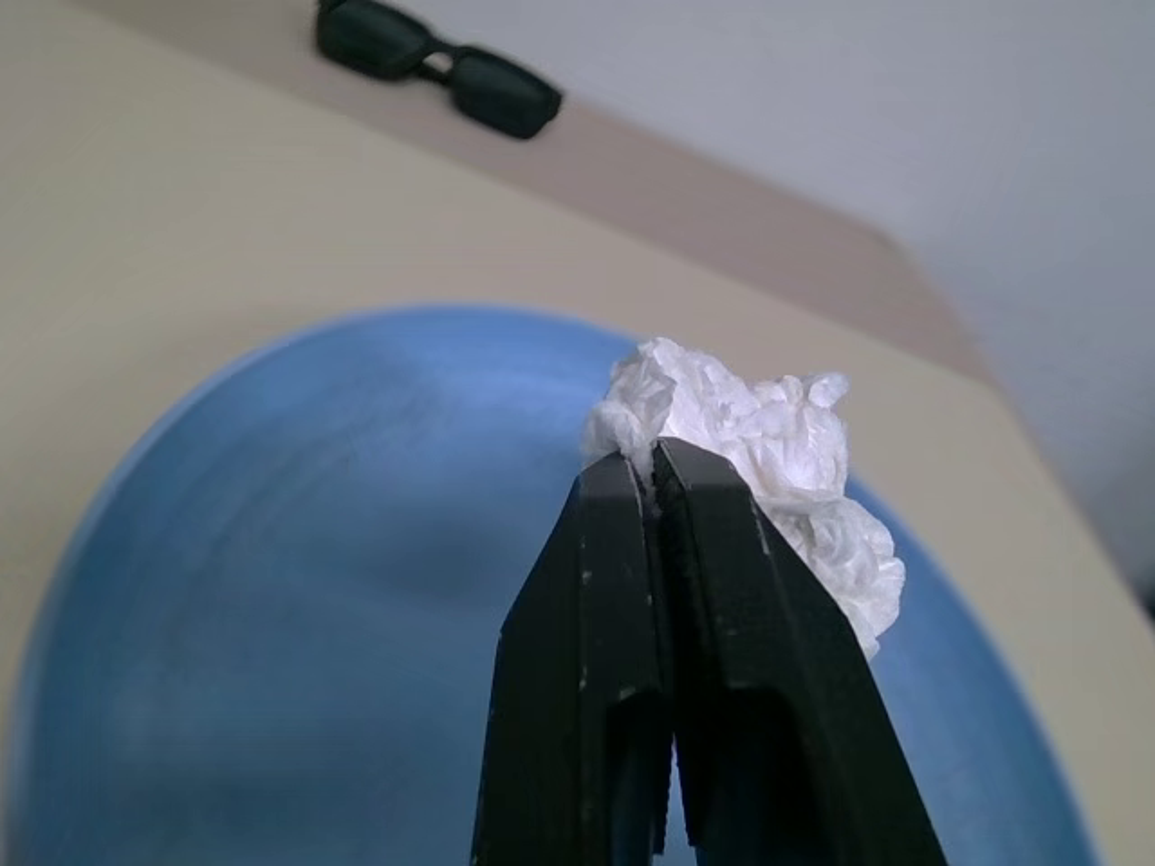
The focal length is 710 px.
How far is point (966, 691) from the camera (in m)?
0.18
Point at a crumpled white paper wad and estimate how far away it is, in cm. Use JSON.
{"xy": [767, 442], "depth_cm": 11.7}
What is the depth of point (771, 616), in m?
0.06
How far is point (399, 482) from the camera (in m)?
0.17
